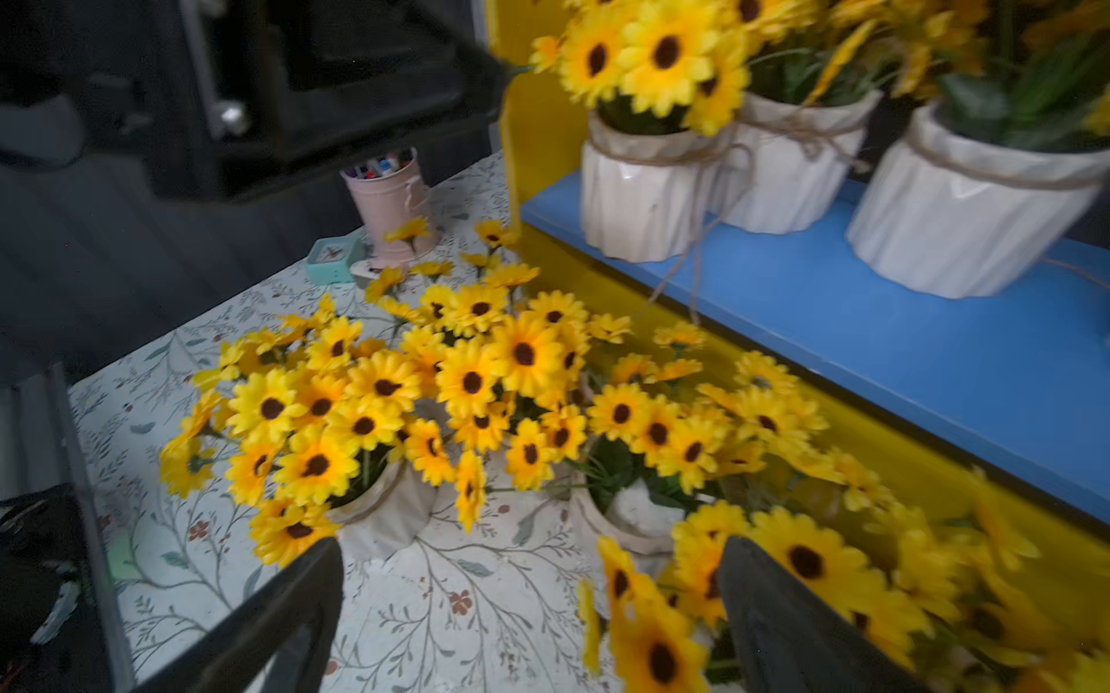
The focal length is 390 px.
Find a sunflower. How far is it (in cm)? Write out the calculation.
Location: (314, 474)
Edge pixels: (292, 453), (348, 483)
Size in the image = √((348 - 292)² + (483 - 453)²) = 64 px
Real size ≈ 3.4 cm
Distance = focal length · real size / size in the image = 390 · 3.4 / 64 = 20.7 cm
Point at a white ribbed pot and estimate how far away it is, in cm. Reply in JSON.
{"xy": [950, 232], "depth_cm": 21.9}
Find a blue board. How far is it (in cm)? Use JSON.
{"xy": [992, 371], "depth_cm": 20.6}
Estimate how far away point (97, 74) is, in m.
0.082
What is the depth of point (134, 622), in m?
0.285
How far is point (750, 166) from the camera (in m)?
0.271
